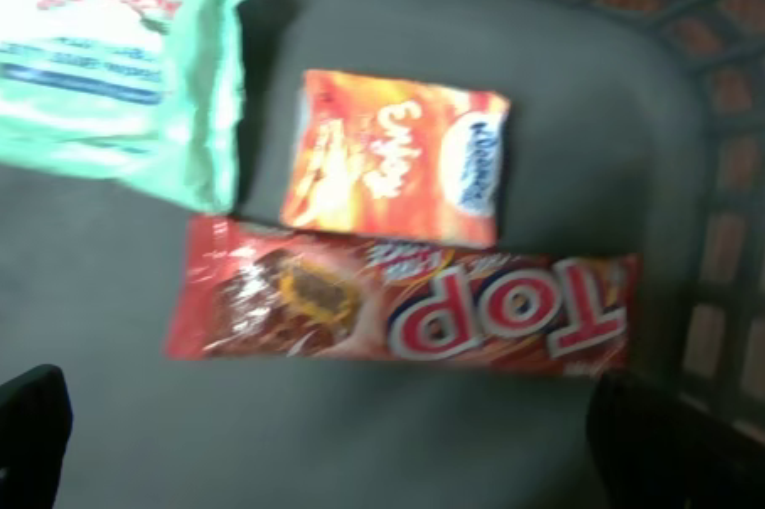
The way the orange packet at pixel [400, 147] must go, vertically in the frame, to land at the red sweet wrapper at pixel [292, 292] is down.
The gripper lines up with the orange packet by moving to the right.
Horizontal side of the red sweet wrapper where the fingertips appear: right
